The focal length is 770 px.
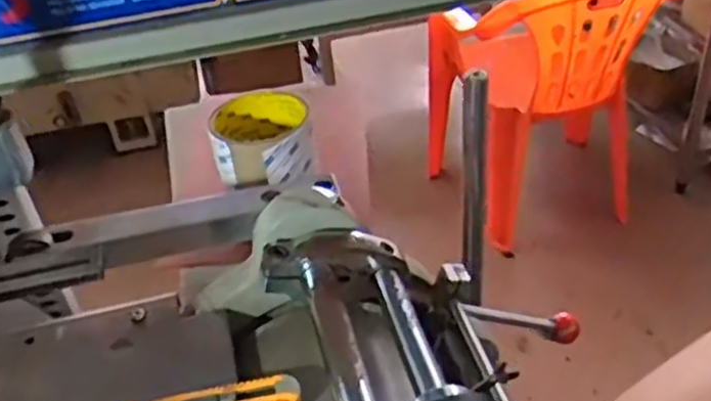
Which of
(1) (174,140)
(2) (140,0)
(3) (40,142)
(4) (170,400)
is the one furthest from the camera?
(3) (40,142)

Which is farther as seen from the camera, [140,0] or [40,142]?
[40,142]

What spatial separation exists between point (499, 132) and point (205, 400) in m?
1.53

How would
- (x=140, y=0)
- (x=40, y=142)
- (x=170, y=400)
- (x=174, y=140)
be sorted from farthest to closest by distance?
(x=40, y=142), (x=174, y=140), (x=140, y=0), (x=170, y=400)

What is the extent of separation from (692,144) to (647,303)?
0.50 metres

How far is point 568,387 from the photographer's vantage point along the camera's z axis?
1.58 meters

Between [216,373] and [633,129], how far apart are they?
1.97 meters

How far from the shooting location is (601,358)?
1.64 metres

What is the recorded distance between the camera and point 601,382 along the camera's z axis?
160.7 cm

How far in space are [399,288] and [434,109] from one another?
65.43 inches

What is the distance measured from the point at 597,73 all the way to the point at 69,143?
1.65m

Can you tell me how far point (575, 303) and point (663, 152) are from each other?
563mm

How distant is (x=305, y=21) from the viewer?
550 millimetres

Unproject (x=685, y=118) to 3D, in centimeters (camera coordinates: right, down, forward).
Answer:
(94.7, -23.5, 218.2)

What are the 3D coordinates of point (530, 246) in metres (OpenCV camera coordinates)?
(0.446, 0.116, 1.944)

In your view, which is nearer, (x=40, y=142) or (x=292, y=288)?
(x=292, y=288)

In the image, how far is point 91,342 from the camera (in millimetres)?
532

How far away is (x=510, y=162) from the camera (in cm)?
191.8

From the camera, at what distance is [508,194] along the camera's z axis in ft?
6.35

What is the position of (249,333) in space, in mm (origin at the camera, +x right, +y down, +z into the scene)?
(-74, 93, 538)

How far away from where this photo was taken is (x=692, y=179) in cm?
212.2

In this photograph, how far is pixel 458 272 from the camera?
0.57 meters

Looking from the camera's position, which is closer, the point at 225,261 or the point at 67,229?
the point at 67,229
